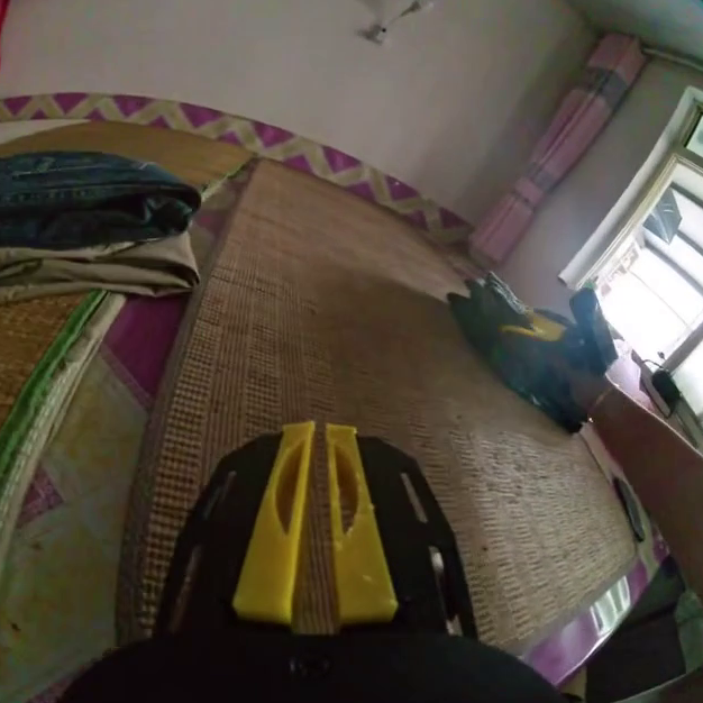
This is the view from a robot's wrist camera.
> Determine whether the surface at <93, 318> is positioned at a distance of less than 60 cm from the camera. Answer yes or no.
Yes
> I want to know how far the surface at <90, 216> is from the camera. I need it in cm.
Roughly 29.0 cm.
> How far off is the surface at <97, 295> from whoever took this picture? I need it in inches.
I'd estimate 11.7 in.
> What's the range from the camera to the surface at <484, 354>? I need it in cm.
Roughly 82.9 cm.
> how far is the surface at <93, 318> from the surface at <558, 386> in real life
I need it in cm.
Roughly 99.4 cm.
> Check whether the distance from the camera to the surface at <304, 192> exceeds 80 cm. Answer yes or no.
Yes
